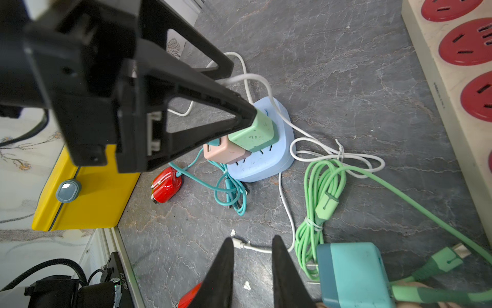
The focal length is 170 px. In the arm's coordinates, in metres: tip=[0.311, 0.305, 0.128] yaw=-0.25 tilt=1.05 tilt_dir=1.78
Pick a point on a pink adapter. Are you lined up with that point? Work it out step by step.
Pink adapter: at (225, 152)
Spot straight below the gripper: (312, 243)
Error right in the picture ≈ -0.066 m
Error up in the picture ≈ 0.085 m
Picture right, in the arm's axes = (cos(yaw), sin(yaw)) = (cos(-0.25), sin(-0.25)) = (0.969, -0.247)
Picture up, in the arm's axes = (-sin(yaw), cos(yaw)) = (0.247, 0.969)
Move = error right × picture right + error up × picture up = -0.066 × (0.969, -0.247) + 0.085 × (0.247, 0.969) = (-0.043, 0.099) m
New position = tip + move = (0.311, 0.305) + (-0.043, 0.099) = (0.268, 0.404) m
Length of the move = √((-0.043)² + 0.099²) = 0.108 m
Lined up (within 0.02 m)? 0.108 ≥ 0.02, so no
